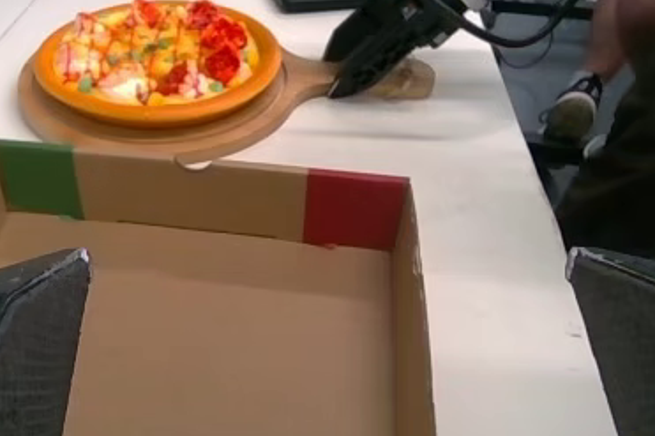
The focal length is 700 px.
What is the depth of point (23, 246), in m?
0.35
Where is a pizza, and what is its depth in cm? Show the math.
Position in the image: (145, 53)
Opposite edges: (57, 52), (256, 52)
Size in pixels = 256 - 57 = 199 px
Physical size ≈ 13.4 cm
Depth = focal length · physical size / size in pixels = 700 · 13.4 / 199 = 47.1 cm
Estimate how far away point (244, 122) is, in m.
0.44
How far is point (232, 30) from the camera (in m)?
0.48
